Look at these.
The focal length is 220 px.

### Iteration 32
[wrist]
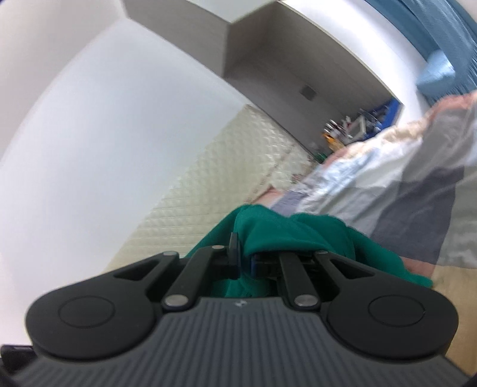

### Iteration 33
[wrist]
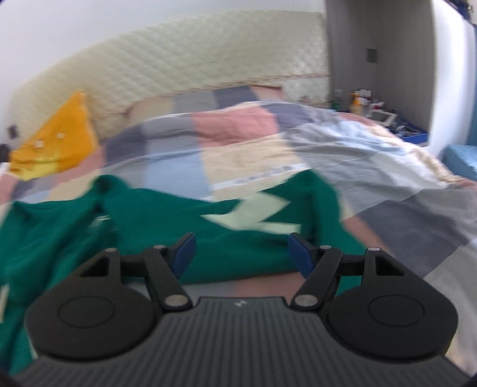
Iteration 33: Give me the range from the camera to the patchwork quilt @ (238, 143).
around 65.4 centimeters
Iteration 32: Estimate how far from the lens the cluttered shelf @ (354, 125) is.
around 110.0 centimeters
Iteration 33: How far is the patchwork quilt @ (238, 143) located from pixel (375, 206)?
around 42.5 centimeters
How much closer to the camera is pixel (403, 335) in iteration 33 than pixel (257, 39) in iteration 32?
110.3 centimeters
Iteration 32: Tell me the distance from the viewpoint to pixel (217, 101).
around 131.1 centimeters
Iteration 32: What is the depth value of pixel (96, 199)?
around 117.5 centimeters
